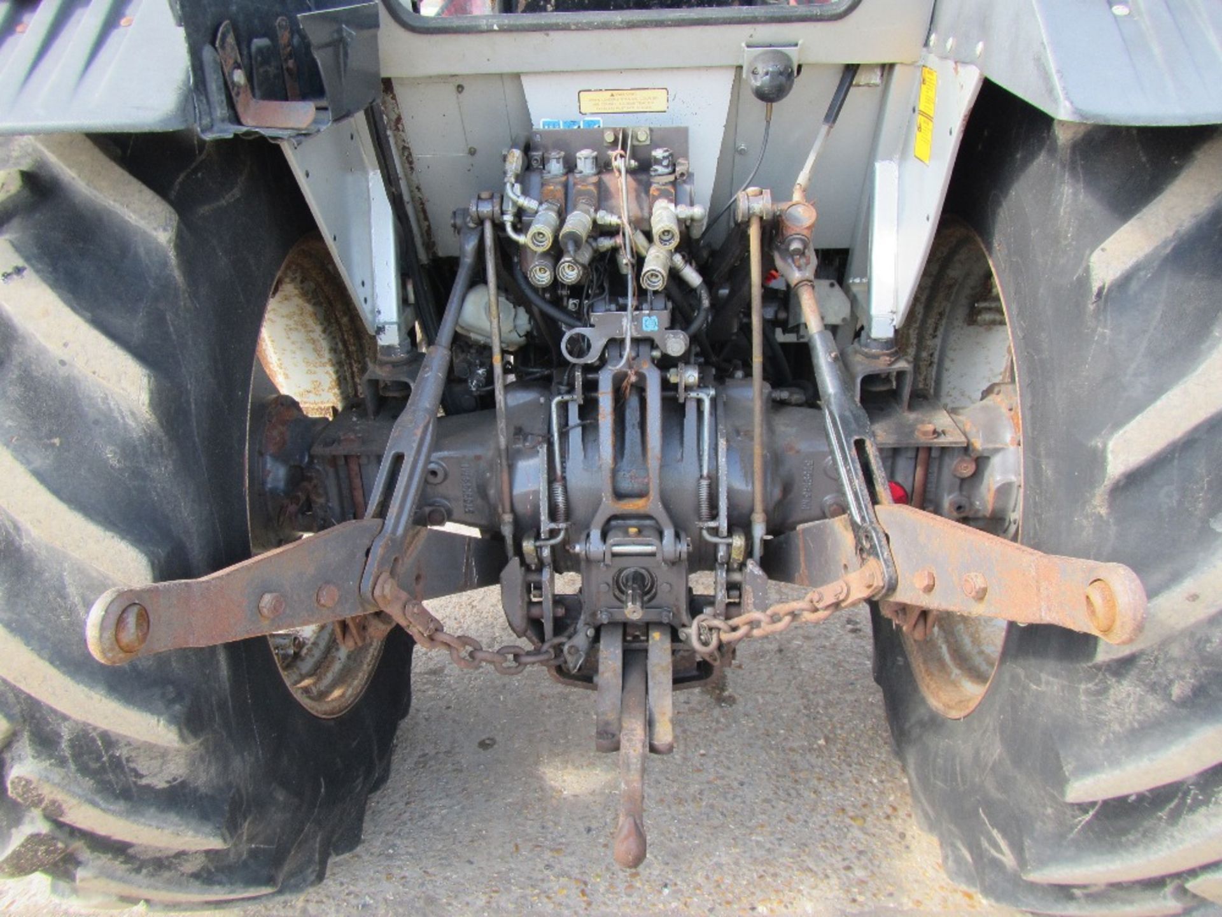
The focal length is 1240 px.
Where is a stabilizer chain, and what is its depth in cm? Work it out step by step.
Position in the image: (457, 642)
Opposite edges: (374, 598), (557, 664)
Apparent span = sqrt((557 - 374)^2 + (664 - 598)^2) = 195 px
True span ≈ 29.9 cm
Distance from the camera = focal length * true span / apparent span = 1240 * 29.9 / 195 = 190.1 cm
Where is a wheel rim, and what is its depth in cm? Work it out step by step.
Position in the image: (967, 390)
Opposite edges: (960, 717), (963, 225)
Apparent span = sqrt((963 - 960)^2 + (717 - 225)^2) = 492 px
True span ≈ 94.3 cm
Distance from the camera = focal length * true span / apparent span = 1240 * 94.3 / 492 = 237.7 cm
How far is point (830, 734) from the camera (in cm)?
257.5
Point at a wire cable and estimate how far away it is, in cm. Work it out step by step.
Position in the image: (753, 170)
Opposite edges: (706, 232), (771, 103)
Apparent span = sqrt((771 - 706)^2 + (232 - 103)^2) = 144 px
True span ≈ 25.5 cm
Distance from the camera = focal length * true span / apparent span = 1240 * 25.5 / 144 = 219.6 cm
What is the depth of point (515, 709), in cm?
269.0
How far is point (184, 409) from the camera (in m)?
1.734
